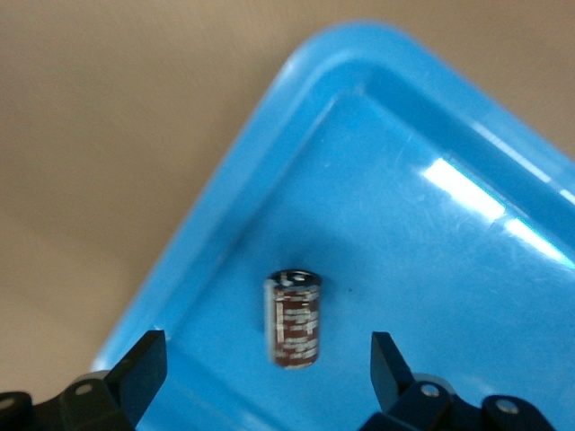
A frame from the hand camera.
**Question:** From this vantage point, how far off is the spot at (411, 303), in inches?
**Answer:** 7.7 in.

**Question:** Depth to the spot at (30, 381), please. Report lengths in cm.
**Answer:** 25.2 cm.

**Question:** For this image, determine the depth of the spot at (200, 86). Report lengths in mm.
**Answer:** 187 mm.

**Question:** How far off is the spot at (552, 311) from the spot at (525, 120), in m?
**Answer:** 0.103 m.

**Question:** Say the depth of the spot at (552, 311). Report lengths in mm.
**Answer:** 187 mm.

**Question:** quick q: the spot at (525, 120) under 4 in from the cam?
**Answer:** Nope.

